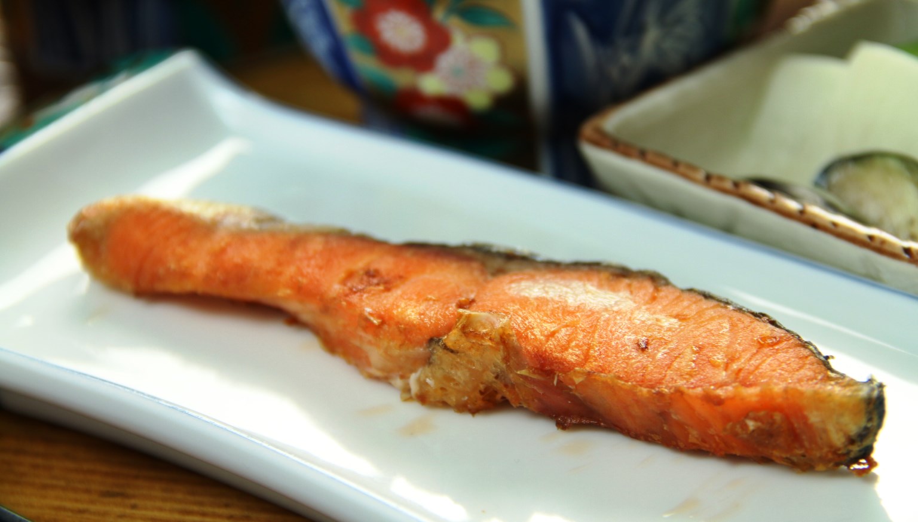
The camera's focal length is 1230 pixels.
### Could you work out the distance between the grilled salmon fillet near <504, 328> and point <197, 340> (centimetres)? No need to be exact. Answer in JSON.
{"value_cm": 7}

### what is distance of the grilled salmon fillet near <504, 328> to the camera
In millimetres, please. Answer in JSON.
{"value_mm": 225}

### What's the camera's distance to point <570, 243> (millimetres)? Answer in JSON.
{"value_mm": 270}

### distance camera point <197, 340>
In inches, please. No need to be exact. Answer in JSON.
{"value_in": 10}

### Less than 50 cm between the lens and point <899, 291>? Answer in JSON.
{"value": true}

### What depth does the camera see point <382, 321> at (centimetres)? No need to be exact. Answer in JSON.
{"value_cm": 24}

